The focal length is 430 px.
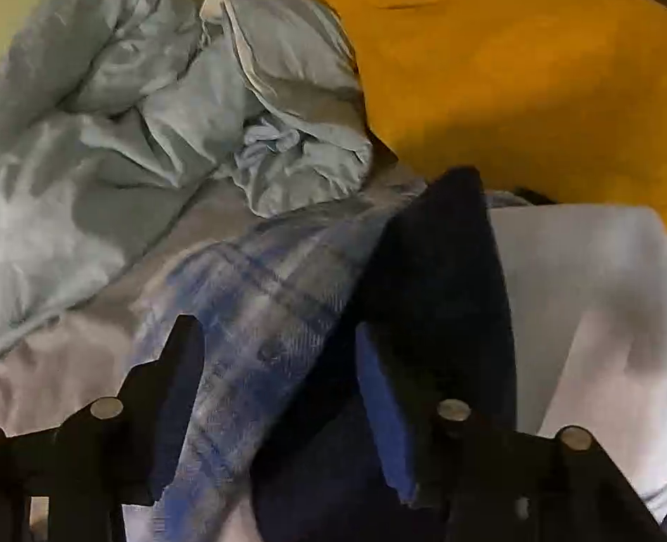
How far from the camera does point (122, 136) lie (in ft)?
1.471

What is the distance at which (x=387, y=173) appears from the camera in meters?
0.457

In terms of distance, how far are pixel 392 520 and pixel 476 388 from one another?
0.036 meters

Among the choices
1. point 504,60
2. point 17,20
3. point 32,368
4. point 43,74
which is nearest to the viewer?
point 504,60

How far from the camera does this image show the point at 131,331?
385mm

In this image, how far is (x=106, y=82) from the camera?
50.9cm

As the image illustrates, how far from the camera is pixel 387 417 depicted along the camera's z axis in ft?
0.279

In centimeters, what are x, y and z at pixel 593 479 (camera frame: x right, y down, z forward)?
(4.6, 3.7, 5.9)

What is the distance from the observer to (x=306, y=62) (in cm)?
43.7

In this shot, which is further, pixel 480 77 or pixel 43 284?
pixel 43 284

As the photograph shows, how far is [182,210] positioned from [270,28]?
0.245 meters

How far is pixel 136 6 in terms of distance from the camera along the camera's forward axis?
0.532 meters

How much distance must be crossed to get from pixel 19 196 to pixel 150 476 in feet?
1.497

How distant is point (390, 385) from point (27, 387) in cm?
44.2

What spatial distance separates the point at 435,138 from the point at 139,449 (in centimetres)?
35.9

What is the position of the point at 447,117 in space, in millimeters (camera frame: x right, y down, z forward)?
(102, -129, 349)

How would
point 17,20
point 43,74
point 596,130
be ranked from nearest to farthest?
point 596,130 → point 43,74 → point 17,20

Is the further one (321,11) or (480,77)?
(321,11)

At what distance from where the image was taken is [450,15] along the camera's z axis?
0.319m

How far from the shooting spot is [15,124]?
425 millimetres

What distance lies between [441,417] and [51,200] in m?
0.459

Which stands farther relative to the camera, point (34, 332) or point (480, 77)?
point (34, 332)

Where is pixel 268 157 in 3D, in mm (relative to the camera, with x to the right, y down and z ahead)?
(-78, -137, 508)
